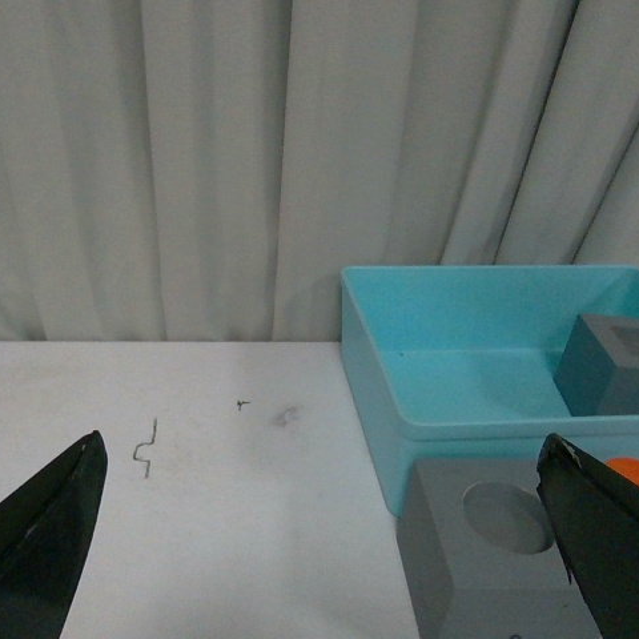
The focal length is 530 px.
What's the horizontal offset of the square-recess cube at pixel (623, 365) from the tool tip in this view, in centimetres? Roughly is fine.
Something like 28 centimetres to the right.
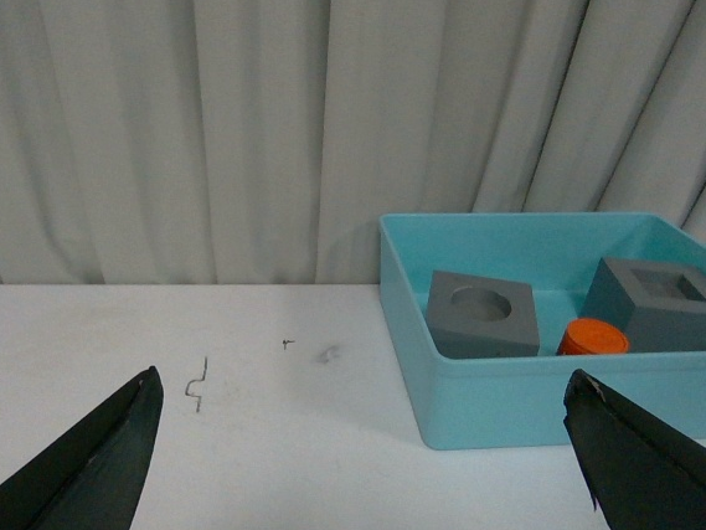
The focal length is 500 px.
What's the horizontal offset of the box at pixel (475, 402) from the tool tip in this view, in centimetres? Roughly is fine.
Something like 11 centimetres to the right.
